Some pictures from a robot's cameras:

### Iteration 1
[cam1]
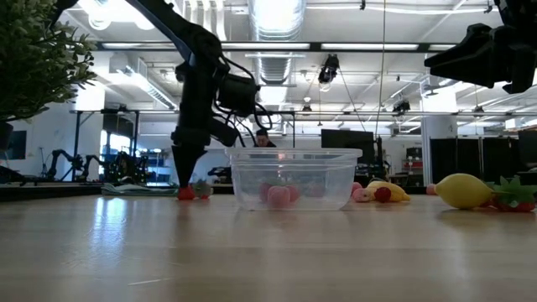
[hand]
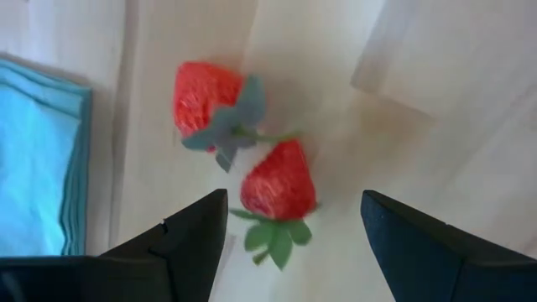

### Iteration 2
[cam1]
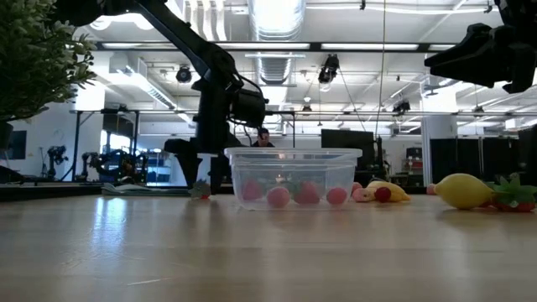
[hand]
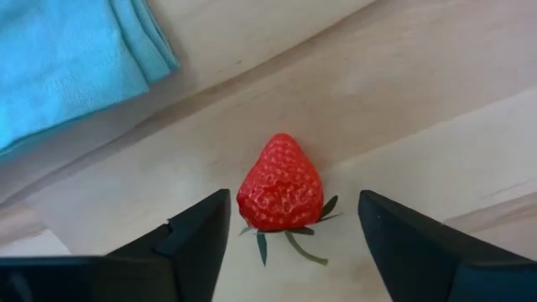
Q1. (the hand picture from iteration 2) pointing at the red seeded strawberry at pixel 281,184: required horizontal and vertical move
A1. Left by 0.6cm and up by 1.4cm

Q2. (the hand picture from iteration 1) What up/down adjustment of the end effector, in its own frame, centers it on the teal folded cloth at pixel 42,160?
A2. Up by 0.8cm

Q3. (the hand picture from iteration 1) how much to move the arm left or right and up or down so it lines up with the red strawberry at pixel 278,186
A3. Left by 0.7cm and up by 0.5cm

